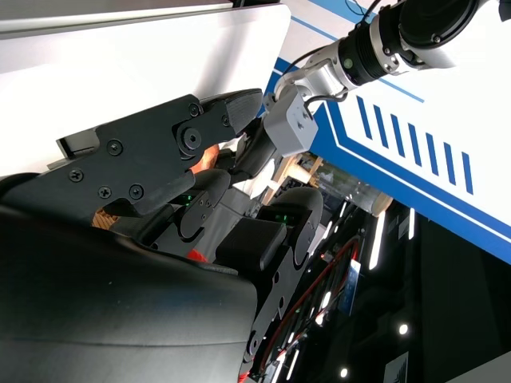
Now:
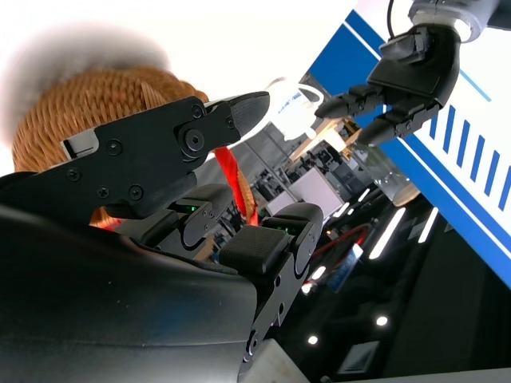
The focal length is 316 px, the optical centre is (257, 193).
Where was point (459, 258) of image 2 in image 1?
[451, 242]
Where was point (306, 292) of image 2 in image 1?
[320, 323]
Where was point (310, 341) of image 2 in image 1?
[341, 374]
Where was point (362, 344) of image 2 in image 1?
[394, 360]
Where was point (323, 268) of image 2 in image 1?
[329, 293]
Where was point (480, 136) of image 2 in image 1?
[426, 133]
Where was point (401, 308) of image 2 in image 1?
[416, 309]
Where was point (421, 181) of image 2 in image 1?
[388, 187]
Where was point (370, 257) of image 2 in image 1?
[370, 267]
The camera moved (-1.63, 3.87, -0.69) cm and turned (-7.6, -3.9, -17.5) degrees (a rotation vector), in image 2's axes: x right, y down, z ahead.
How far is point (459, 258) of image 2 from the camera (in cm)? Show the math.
Same point in image 1: (451, 242)
Lens distortion: small
Without the rotation = (451, 242) rotated by (7.6, 3.9, 17.5) degrees = (458, 262)
Parallax in y = 262 - 258 = 4 px, too small to triangulate
Estimated depth ≈ 300.7 cm
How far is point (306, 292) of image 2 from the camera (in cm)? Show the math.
Same point in image 1: (320, 323)
Lens distortion: small
Without the rotation = (320, 323) rotated by (7.6, 3.9, 17.5) degrees = (304, 293)
Parallax in x = 304 - 306 = -2 px, too small to triangulate
Estimated depth ≈ 444.4 cm
